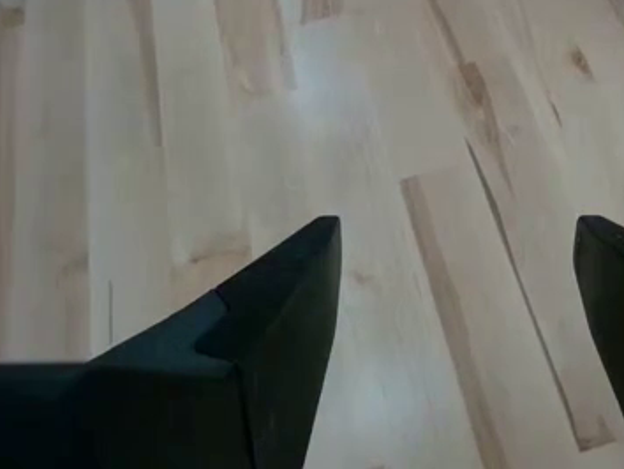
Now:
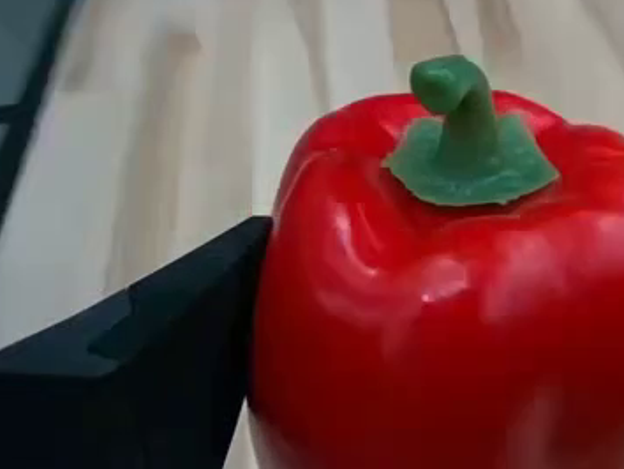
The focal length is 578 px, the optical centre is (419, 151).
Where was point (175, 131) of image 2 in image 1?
[9, 110]
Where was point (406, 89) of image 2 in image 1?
[228, 47]
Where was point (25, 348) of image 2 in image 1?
on the gripper
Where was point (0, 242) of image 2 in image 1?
out of view
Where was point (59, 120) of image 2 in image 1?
out of view
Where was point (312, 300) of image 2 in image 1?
moved
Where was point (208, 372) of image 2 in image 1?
on the gripper
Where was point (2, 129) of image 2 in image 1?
out of view
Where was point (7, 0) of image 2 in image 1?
out of view
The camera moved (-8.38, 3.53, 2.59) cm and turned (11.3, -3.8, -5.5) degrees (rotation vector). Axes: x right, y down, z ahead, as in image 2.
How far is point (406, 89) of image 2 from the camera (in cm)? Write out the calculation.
Match in image 1: (228, 47)
Lens distortion: small
With the camera's turn undone = (228, 47) rotated by (-11.3, 3.8, 5.5) degrees = (278, 148)
Parallax in x = 278 - 406 = -128 px
Pixels from centre = 278 - 419 = -141 px
Depth = (focal length * move right - pixels from centre * move ahead) / parallax = (578 * (-8.38) - (-141) * 2.59) / (-128) = (-4843.64 - (-365.19)) / (-128) = -4478.45 / (-128) = 35.0 cm
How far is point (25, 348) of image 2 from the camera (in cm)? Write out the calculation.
Match in image 1: it moves with the camera, so can't triangulate
Estimated depth: about 6.1 cm
